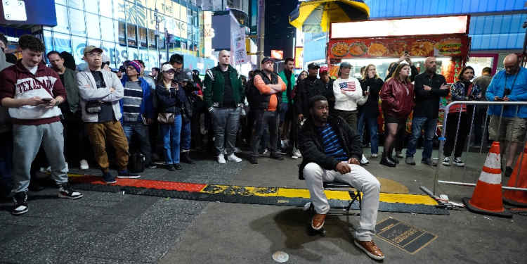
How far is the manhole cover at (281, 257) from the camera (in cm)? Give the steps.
Edge pixels: (272, 257), (289, 257)
Real size ~ 16.8 cm
Size in pixels = 289 - 272 = 17 px
Focal length ~ 270 px
Distance from the camera = focal length * real size / size in pixels = 270 * 16.8 / 17 = 266.8 cm
